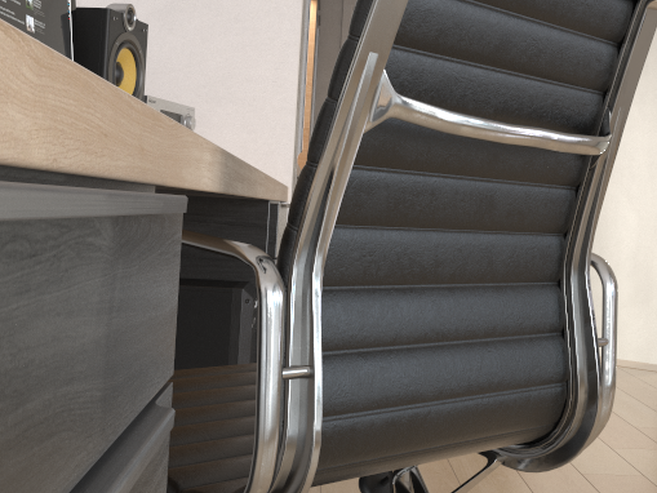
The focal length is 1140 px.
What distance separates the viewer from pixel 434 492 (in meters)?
2.89

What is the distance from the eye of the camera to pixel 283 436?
39.5 inches

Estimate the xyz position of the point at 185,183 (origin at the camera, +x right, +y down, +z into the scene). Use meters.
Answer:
(-0.10, -0.04, 0.79)

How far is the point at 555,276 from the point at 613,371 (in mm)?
144

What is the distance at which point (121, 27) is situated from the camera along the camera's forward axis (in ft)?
7.92

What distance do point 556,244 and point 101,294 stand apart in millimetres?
890

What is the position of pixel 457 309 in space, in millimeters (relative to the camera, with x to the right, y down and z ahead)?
(136, 66, 1200)

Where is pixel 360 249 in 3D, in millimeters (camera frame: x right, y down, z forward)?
(31, 3, 1087)

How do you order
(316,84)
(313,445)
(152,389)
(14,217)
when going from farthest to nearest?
1. (316,84)
2. (313,445)
3. (152,389)
4. (14,217)

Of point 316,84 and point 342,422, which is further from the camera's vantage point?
point 316,84

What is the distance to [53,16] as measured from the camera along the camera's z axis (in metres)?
2.19

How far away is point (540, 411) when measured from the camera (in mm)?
1314

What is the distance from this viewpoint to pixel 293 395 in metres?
1.01

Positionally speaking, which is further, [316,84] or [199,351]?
[316,84]

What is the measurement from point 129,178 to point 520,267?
78 centimetres

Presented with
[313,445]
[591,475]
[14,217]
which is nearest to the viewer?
[14,217]

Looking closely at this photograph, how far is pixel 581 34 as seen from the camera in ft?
3.99

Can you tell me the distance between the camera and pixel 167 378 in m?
0.76

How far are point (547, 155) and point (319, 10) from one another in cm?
663

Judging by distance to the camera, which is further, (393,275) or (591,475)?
(591,475)

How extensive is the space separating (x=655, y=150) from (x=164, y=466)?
263 inches

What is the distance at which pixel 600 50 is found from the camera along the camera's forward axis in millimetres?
1247

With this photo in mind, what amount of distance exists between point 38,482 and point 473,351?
0.84 metres
